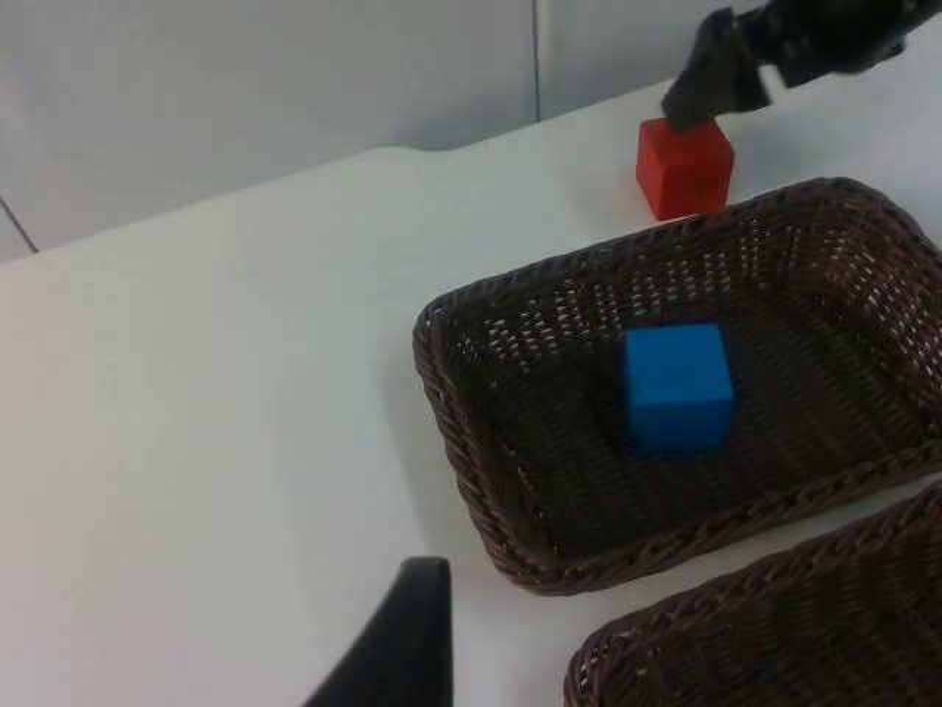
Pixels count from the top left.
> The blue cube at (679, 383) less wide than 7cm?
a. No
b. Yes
b. Yes
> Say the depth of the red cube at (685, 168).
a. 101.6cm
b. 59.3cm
b. 59.3cm
